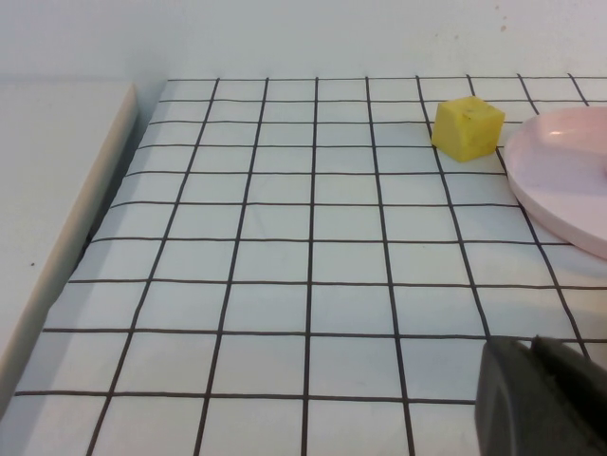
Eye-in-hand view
**The point at (401, 209) — depth?**
18.6 inches

**Give a pixel on the yellow block, and its distance along the optical axis in inches.**
(467, 128), 19.7 inches

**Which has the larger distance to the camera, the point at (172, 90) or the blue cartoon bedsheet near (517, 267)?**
can't see any blue cartoon bedsheet

